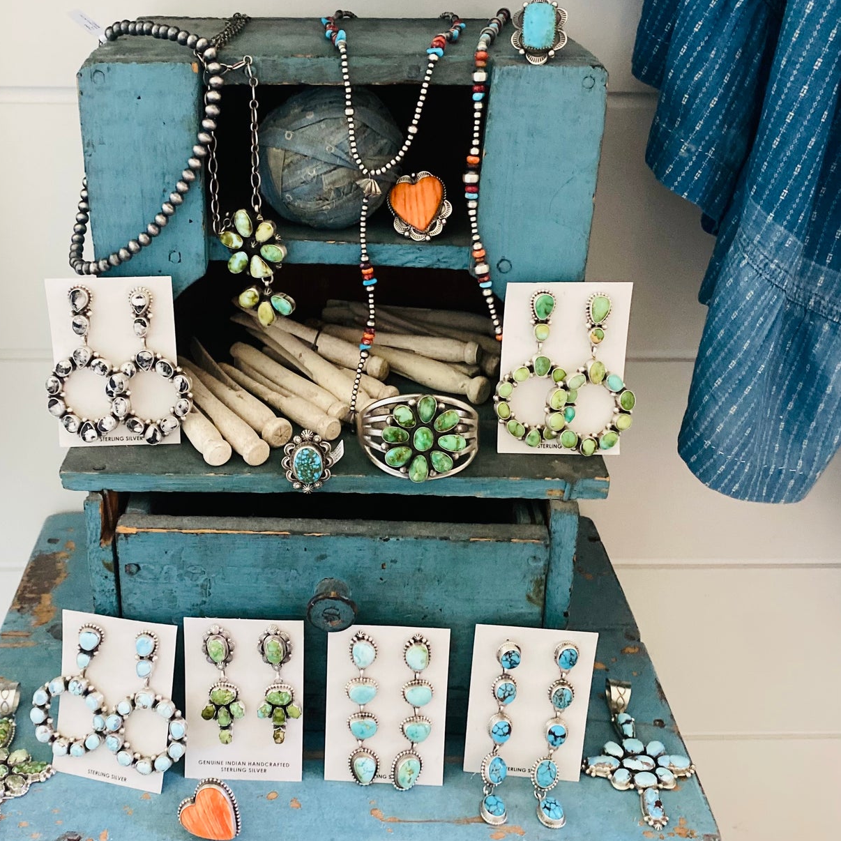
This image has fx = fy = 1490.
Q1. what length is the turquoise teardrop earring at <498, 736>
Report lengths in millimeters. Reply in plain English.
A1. I'd say 91 mm.

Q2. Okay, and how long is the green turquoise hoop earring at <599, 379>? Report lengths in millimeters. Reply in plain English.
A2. I'd put the green turquoise hoop earring at <599, 379> at 80 mm.

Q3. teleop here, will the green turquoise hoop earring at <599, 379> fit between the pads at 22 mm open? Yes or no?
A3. no

